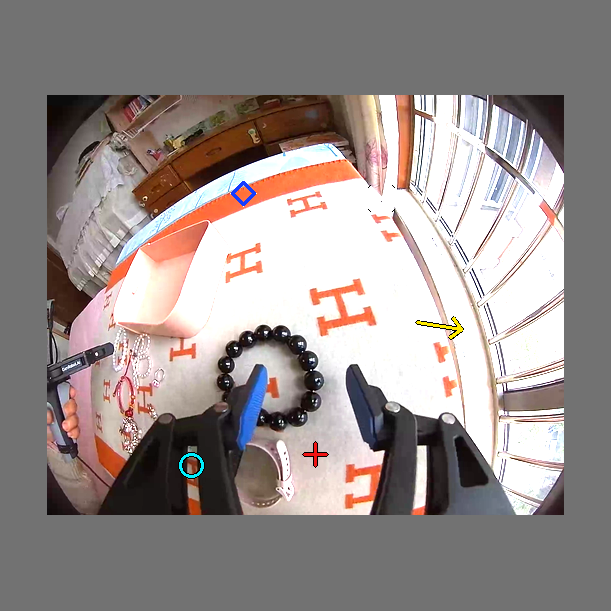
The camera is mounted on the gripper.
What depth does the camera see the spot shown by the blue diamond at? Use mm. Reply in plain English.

Somewhere near 270 millimeters.

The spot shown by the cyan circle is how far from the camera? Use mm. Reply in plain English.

136 millimeters or so.

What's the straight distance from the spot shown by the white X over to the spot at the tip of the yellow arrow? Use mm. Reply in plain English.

~491 millimeters

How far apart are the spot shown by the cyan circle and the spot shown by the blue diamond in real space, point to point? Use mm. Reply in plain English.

385 millimeters

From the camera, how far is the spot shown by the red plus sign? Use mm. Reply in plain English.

Somewhere near 123 millimeters.

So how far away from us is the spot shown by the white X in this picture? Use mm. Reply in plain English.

Estimated at 552 millimeters.

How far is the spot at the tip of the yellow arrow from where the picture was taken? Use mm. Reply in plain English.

431 millimeters from the camera.

